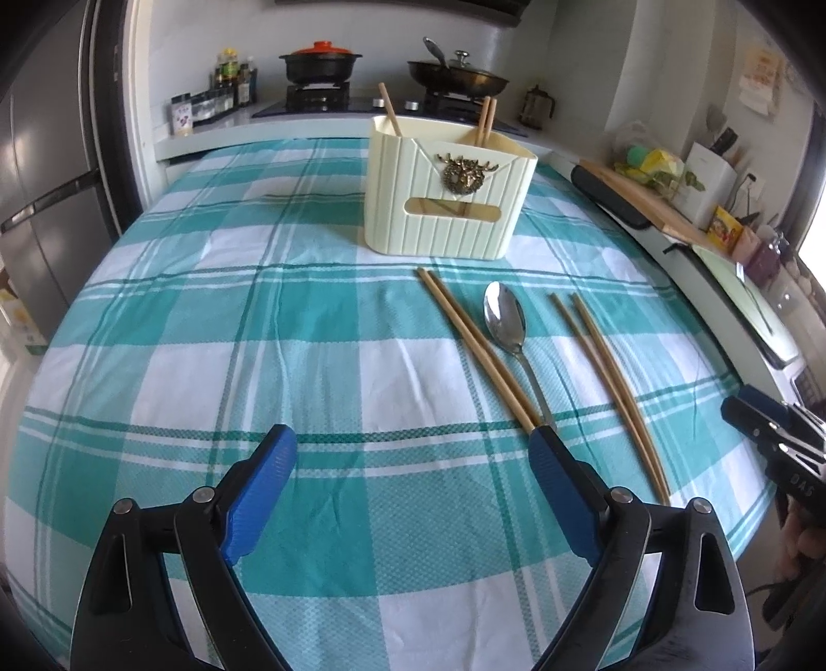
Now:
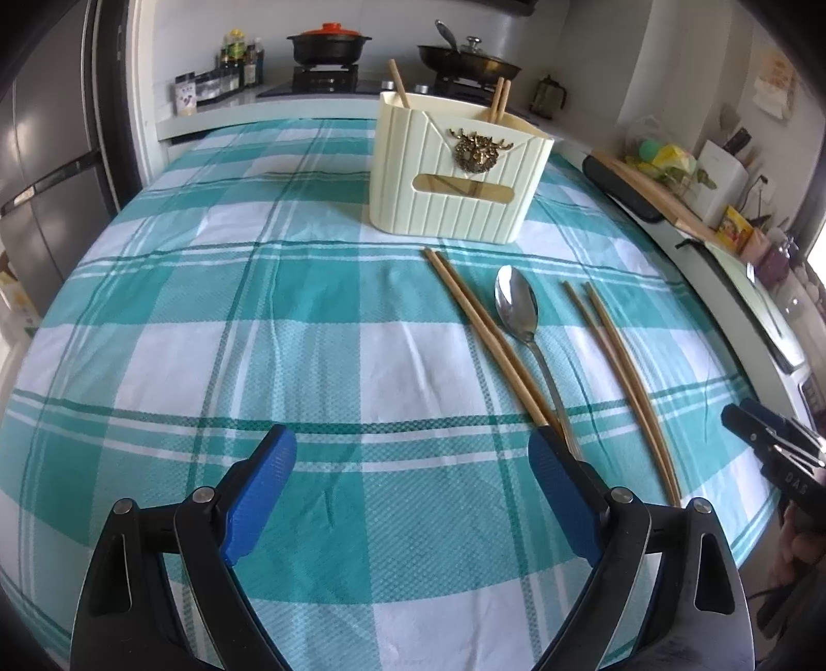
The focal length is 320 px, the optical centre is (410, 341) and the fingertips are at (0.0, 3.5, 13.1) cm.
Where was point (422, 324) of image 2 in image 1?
[416, 340]
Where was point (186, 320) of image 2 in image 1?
[196, 341]
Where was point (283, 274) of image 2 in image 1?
[285, 296]
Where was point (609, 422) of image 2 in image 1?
[596, 426]
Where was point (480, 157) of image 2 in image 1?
[467, 180]
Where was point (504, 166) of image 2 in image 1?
[490, 187]
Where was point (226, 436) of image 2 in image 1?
[240, 448]
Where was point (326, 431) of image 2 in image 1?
[331, 441]
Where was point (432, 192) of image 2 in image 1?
[423, 214]
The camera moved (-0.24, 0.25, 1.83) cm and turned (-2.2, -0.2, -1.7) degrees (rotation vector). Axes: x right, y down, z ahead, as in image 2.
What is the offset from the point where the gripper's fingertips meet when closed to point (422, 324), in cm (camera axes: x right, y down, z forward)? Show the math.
In image 1: (416, 340)
Lens distortion: small
Without the rotation = (416, 340) rotated by (2.2, 0.2, 1.7) degrees = (417, 328)
Disparity in x = 417 - 422 = -5 px, too small to triangulate
Depth ≈ 22.6 cm
Right of the camera = (x - centre x) × depth / focal length = (422 - 410) × 22.6 / 320 = 0.8 cm
Down from the camera = (y - centre y) × depth / focal length = (324 - 341) × 22.6 / 320 = -1.2 cm
From the fingertips = (right, down, depth) - fingertips = (0.8, -1.2, 22.6) - (0.0, 3.5, 13.1) = (0.8, -4.7, 9.5) cm
Would closing now pinch that exact spot? no
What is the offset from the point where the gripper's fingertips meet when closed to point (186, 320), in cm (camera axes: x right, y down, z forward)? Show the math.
In image 1: (196, 341)
Lens distortion: too large to triangulate
Depth ≈ 19.6 cm
Right of the camera ≈ -16.8 cm
Down from the camera ≈ -1.6 cm
From the fingertips = (right, down, depth) - fingertips = (-16.8, -1.6, 19.6) - (0.0, 3.5, 13.1) = (-16.8, -5.1, 6.5) cm
Would closing now pinch that exact spot? no
